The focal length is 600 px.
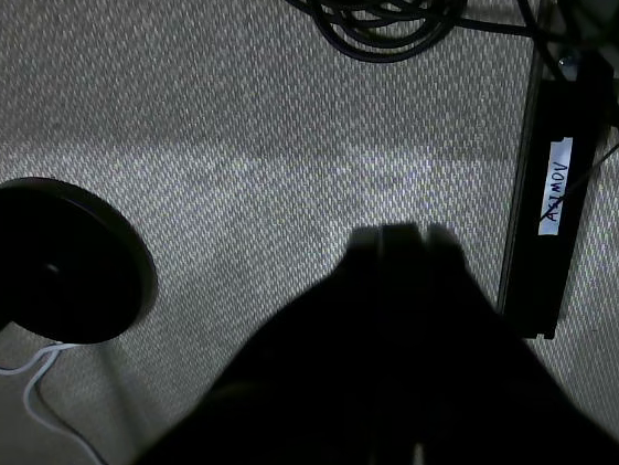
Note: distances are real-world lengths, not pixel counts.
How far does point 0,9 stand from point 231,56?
119 mm

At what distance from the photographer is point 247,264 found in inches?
15.55

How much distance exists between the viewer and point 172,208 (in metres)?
0.385

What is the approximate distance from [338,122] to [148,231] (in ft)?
0.470

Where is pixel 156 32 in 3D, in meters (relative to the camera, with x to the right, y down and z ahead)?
(-0.076, -0.100, 0.337)

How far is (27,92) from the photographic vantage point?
14.50 inches

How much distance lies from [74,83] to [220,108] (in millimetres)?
79

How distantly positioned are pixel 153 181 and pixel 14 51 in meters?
0.093

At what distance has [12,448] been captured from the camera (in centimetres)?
49.1

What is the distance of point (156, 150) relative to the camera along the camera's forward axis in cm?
36.9

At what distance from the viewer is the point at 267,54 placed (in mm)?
329

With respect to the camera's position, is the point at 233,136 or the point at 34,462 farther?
the point at 34,462

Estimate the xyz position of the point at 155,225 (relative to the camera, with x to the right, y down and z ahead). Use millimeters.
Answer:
(-93, -2, 394)

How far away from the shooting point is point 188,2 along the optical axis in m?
0.327

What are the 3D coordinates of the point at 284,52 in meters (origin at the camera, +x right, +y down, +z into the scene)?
(-0.011, -0.091, 0.327)

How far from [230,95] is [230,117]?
12 millimetres

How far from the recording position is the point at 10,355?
462mm

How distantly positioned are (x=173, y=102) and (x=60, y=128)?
0.235 feet

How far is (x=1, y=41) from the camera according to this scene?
1.168 feet
